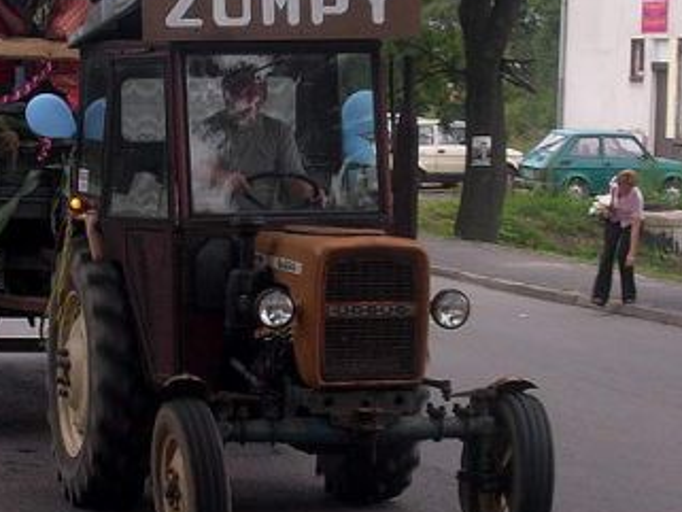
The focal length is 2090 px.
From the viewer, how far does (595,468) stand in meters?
11.9

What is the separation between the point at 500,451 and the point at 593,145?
3881cm

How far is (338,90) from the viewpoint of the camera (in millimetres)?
9569

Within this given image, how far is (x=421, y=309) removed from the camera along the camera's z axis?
28.9 ft

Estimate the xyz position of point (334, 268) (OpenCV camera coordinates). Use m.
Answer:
(-0.03, 0.05, 8.60)

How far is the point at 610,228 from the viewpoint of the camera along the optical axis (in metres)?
22.8

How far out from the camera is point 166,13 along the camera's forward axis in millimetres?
9216

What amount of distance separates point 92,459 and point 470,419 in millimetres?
1859

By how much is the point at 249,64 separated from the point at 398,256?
4.22 ft

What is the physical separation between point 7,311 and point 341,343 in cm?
413

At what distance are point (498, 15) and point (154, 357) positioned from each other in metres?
24.3

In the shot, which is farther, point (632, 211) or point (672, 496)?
point (632, 211)

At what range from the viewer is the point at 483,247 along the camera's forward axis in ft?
106

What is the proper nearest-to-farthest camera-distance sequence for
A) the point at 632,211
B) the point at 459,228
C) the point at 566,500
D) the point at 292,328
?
the point at 292,328 → the point at 566,500 → the point at 632,211 → the point at 459,228

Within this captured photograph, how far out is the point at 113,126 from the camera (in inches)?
395

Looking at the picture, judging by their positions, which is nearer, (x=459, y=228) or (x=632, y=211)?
(x=632, y=211)

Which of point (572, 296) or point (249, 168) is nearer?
point (249, 168)

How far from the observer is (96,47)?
10.4m

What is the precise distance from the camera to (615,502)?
10.8m

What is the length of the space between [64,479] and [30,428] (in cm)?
289

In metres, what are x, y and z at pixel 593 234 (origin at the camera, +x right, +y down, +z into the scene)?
(4.84, -0.41, 40.24)

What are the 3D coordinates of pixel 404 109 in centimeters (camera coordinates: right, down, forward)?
(27, -63, 898)

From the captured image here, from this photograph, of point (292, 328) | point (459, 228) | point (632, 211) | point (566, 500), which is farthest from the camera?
point (459, 228)
